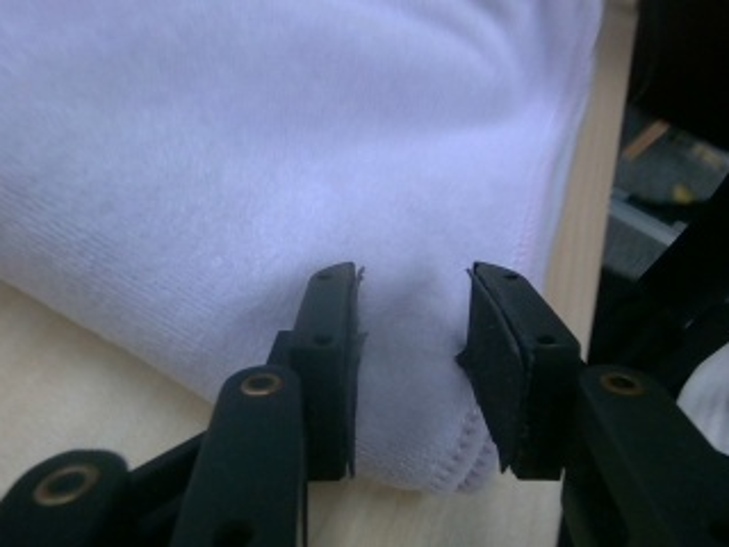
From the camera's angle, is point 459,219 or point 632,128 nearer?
point 459,219

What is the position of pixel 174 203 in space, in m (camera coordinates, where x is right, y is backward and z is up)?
(-0.040, -0.103, 0.015)

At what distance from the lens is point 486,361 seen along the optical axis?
90 millimetres

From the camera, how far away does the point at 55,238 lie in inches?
3.67

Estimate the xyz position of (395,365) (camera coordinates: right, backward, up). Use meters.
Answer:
(0.006, -0.102, -0.019)

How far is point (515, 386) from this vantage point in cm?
7.6

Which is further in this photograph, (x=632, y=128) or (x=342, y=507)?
(x=632, y=128)

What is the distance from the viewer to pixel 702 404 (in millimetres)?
231

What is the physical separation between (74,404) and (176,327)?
0.131ft

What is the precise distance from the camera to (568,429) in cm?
7.4

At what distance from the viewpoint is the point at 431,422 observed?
98mm

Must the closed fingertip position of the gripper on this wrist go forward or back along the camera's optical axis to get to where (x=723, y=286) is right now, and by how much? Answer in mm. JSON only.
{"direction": "forward", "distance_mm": 255}

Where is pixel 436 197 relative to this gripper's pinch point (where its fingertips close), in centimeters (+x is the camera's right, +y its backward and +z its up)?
(1.1, -3.7, 3.0)

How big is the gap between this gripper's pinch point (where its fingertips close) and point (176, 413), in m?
0.06

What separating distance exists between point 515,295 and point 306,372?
1.58 inches

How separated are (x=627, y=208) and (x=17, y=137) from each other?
1.40 metres

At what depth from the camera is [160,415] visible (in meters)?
0.12

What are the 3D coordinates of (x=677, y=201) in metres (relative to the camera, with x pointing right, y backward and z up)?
(0.852, -1.331, 0.195)

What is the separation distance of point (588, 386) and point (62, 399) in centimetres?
11.0

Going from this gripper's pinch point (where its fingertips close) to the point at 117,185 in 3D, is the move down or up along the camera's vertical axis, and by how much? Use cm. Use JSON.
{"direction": "up", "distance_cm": 2.4}

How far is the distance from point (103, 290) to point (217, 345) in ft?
0.08

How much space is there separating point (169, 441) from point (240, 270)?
0.04 metres

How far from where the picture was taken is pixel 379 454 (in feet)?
0.31

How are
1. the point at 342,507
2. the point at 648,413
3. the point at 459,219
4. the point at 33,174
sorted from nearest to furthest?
the point at 648,413, the point at 33,174, the point at 342,507, the point at 459,219

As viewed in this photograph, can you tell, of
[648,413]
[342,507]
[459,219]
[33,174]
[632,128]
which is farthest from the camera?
[632,128]

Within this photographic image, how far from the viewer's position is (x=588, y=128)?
0.733 ft

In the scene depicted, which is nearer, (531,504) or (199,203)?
(199,203)
